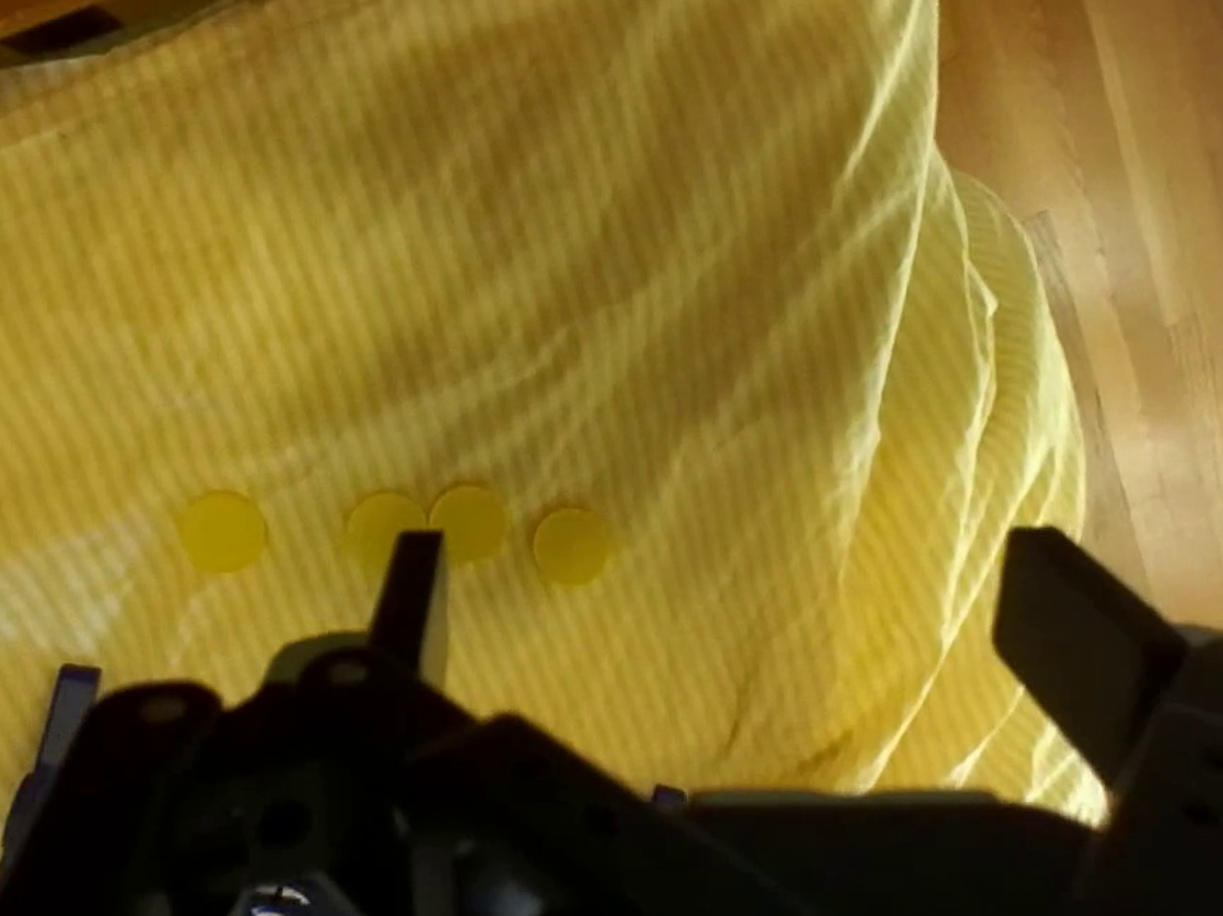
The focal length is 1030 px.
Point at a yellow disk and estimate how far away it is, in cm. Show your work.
Pixel: (221, 524)
Endpoints: (205, 494), (242, 568)
Size in pixels = √((242 − 205)² + (568 − 494)²) = 83 px
True size ≈ 3.3 cm
Depth = focal length × true size / size in pixels = 1030 × 3.3 / 83 = 41.0 cm
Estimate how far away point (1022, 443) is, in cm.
44.0
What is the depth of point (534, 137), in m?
0.400
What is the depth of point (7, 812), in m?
0.419
